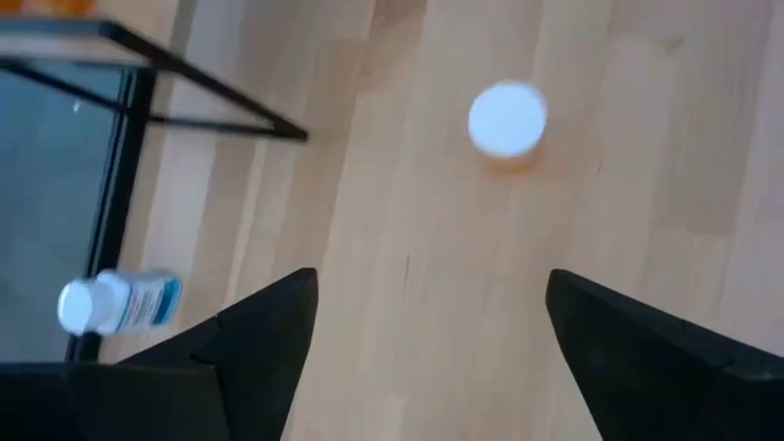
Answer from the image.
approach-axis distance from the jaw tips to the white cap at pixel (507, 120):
14.7 cm
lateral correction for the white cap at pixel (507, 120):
5.6 cm right
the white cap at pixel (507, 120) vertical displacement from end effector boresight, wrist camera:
3.3 cm up
